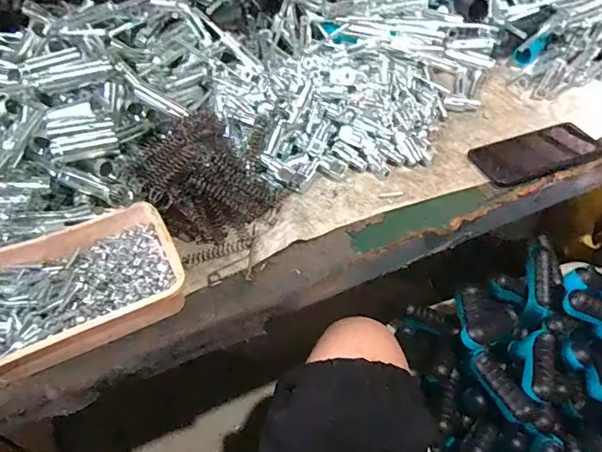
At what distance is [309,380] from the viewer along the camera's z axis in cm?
55.6

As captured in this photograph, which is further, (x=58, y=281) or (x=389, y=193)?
(x=389, y=193)

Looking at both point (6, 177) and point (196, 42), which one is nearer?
point (6, 177)

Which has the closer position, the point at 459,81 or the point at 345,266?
the point at 345,266

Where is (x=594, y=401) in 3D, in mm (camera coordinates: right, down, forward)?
(435, 259, 645)

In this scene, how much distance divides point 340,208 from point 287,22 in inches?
13.99

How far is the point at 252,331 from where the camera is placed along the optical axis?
50.0cm

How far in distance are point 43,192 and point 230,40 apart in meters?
0.327

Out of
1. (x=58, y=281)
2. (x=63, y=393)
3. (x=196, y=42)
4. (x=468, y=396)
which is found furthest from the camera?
(x=196, y=42)

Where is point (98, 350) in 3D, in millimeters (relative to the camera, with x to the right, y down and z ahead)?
(-199, 124, 460)

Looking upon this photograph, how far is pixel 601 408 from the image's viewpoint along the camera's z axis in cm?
63.8

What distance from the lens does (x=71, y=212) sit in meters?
0.571

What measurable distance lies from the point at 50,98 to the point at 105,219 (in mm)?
190

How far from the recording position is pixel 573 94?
2.299 feet

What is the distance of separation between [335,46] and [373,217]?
32.7 centimetres

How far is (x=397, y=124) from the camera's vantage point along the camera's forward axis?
24.23 inches

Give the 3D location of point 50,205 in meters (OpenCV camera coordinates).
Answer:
(-0.297, -0.021, 0.577)

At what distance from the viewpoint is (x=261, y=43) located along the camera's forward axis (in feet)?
2.350

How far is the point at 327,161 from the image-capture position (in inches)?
24.03

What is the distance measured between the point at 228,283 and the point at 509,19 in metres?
0.621

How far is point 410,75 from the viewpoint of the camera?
0.709 metres

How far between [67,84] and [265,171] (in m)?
0.268

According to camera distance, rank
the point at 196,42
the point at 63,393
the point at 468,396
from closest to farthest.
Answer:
the point at 63,393 < the point at 468,396 < the point at 196,42
